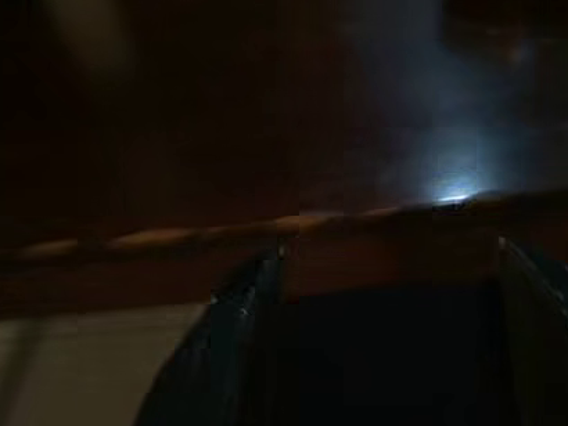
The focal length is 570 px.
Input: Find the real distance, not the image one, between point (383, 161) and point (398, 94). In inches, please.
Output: Approx. 3.0 in
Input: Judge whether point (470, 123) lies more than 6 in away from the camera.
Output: Yes
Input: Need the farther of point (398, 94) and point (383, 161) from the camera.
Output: Point (398, 94)
